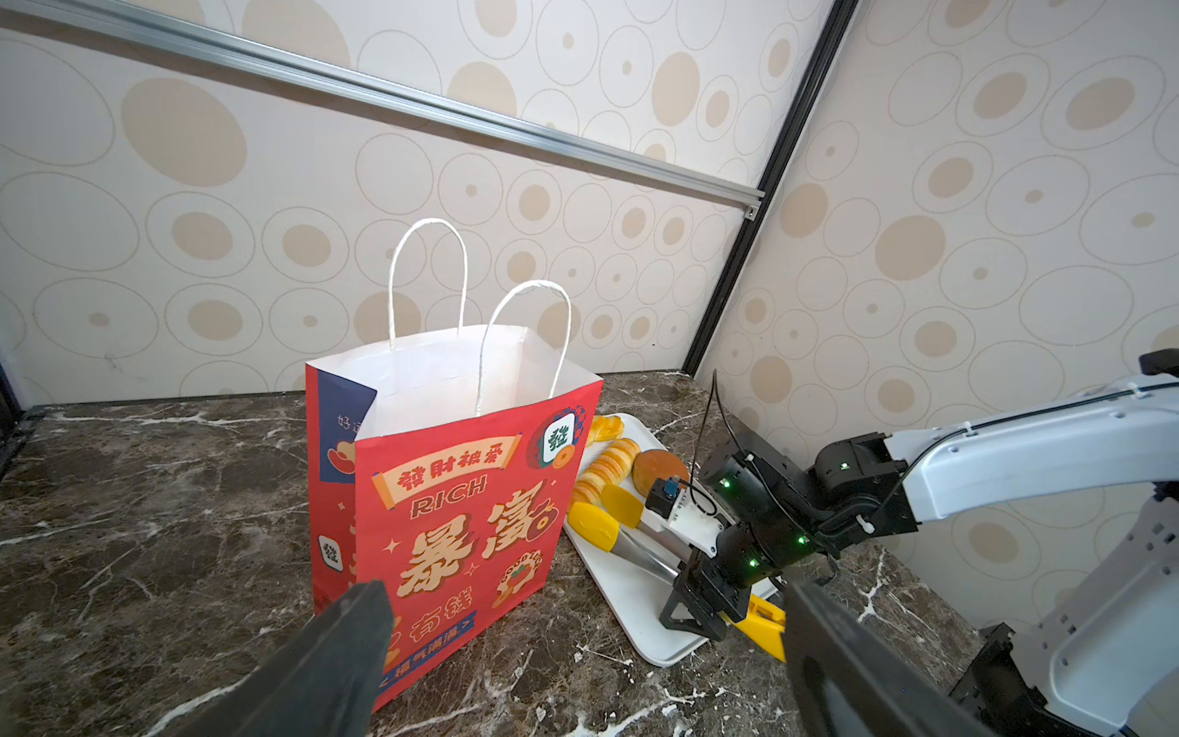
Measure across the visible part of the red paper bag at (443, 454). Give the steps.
Physical size ≈ 29.1 cm
Opposite edges: (400, 337), (502, 615)
Apparent size = sqrt((502 - 400)^2 + (615 - 337)^2) = 296 px
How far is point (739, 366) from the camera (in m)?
1.044
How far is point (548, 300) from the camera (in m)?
0.844
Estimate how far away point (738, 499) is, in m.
0.396
